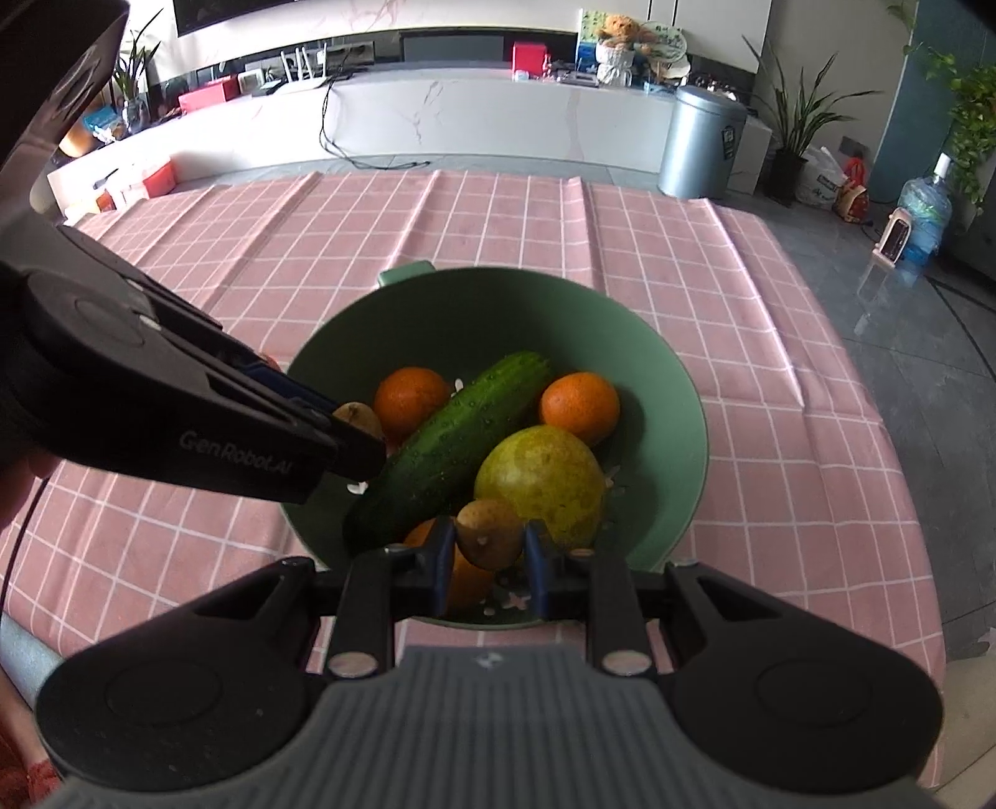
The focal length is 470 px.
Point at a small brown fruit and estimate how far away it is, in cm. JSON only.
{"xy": [488, 534], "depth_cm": 13.3}
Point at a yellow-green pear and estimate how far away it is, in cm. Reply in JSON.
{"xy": [541, 483], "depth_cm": 19.8}
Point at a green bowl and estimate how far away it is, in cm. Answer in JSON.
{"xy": [671, 399], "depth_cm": 22.2}
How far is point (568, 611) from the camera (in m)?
0.091
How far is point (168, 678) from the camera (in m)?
0.045
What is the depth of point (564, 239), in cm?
43.1
